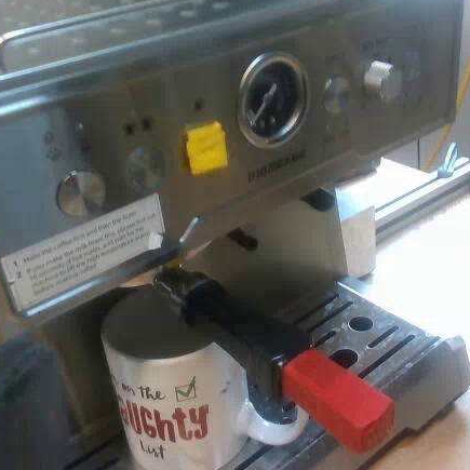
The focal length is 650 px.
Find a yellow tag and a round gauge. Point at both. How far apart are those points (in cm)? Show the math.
Yellow tag: at (205, 147), depth ≈ 29.3 cm
Round gauge: at (273, 99), depth ≈ 31.8 cm
Difference across the image ≈ 4.0 cm
Depth difference = 31.8 − 29.3 = 2.5 cm
Distance = √(difference across the image² + depth difference²) = √(4.0² + 2.5²) = 4.7 cm
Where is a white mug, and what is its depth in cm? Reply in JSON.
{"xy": [172, 406], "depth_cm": 36.8}
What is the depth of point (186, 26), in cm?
27.7
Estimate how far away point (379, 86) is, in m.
0.36
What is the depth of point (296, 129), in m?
0.33
